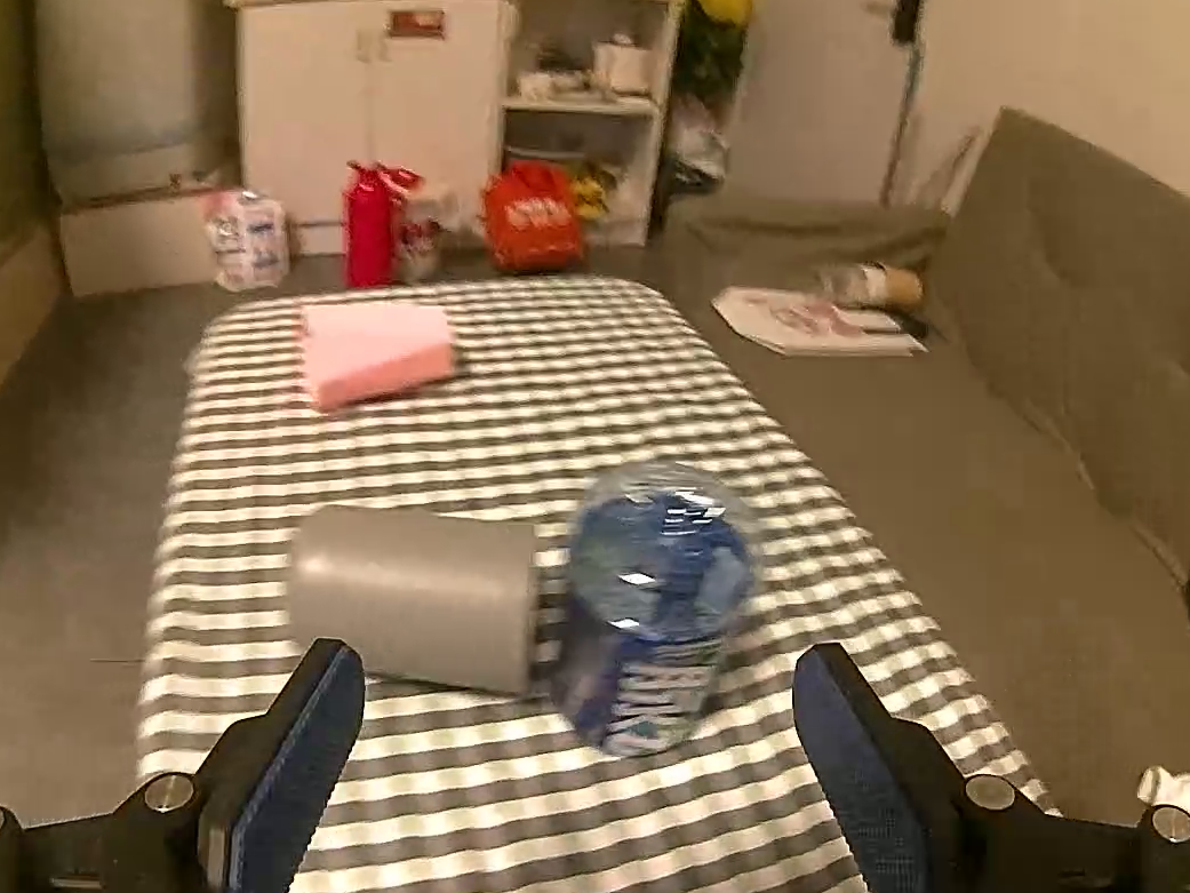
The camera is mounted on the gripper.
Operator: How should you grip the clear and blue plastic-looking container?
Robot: Gently around its sides, without squeezing hard.
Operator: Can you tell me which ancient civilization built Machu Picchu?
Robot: The Inca.
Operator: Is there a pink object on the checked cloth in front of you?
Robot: Yes, there is.
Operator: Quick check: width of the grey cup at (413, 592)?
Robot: 71 mm
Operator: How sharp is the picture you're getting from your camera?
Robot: Somewhat blurry and grainy.
